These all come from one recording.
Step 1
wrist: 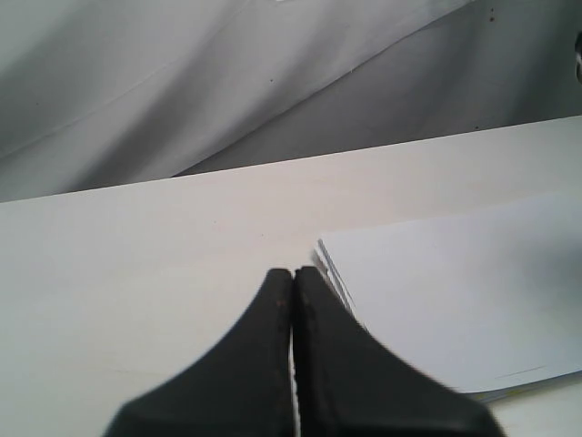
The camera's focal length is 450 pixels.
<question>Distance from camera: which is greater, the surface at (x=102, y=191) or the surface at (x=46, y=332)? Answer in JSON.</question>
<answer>{"result": "surface at (x=102, y=191)"}</answer>
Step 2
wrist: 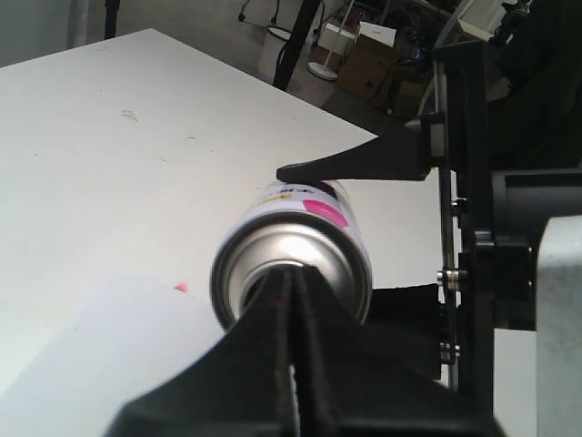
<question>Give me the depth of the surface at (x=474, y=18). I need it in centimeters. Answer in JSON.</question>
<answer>{"result_cm": 323.0}</answer>
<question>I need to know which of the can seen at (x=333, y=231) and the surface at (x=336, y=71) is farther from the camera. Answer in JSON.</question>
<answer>{"result": "surface at (x=336, y=71)"}</answer>
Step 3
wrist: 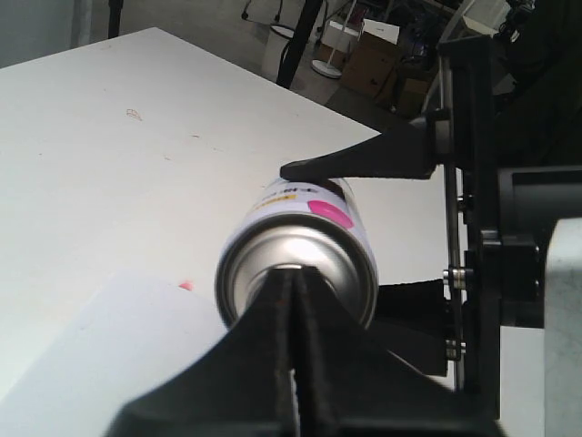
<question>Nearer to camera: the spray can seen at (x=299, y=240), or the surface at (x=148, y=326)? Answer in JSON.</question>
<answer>{"result": "spray can seen at (x=299, y=240)"}</answer>
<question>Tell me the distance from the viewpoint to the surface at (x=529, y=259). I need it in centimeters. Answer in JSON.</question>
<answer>{"result_cm": 15.2}</answer>
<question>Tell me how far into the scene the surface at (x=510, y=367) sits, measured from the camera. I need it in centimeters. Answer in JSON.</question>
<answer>{"result_cm": 37.5}</answer>
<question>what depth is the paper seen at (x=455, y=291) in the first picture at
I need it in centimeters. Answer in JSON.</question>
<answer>{"result_cm": 41.4}</answer>
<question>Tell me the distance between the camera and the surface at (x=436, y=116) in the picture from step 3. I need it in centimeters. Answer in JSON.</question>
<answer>{"result_cm": 18.1}</answer>
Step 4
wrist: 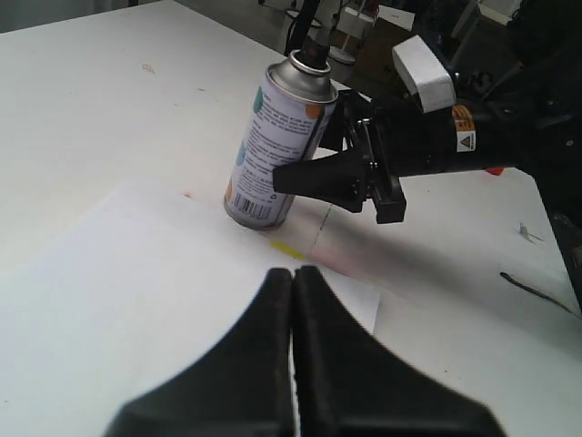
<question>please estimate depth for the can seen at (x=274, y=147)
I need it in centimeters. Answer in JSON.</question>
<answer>{"result_cm": 32.7}</answer>
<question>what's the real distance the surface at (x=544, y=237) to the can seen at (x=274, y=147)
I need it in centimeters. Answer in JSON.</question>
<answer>{"result_cm": 43.4}</answer>
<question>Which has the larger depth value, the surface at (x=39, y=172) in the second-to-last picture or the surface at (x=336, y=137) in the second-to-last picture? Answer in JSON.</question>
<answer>{"result": "surface at (x=336, y=137) in the second-to-last picture"}</answer>
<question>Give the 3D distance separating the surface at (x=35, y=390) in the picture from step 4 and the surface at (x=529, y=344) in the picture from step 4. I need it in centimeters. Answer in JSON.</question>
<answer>{"result_cm": 38.6}</answer>
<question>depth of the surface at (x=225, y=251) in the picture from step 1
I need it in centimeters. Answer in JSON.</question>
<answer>{"result_cm": 50.3}</answer>
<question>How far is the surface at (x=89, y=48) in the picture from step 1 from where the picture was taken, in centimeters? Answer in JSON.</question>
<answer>{"result_cm": 80.4}</answer>
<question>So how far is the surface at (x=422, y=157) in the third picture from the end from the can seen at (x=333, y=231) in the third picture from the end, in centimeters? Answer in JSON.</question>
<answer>{"result_cm": 6.4}</answer>
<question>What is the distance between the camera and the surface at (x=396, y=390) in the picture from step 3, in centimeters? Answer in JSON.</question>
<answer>{"result_cm": 6.2}</answer>
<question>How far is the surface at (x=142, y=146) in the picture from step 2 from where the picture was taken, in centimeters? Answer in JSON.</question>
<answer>{"result_cm": 45.0}</answer>
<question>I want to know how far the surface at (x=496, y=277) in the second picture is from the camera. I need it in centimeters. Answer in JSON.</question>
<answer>{"result_cm": 16.2}</answer>
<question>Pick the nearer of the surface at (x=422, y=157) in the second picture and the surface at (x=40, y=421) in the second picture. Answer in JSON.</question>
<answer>{"result": "surface at (x=422, y=157) in the second picture"}</answer>
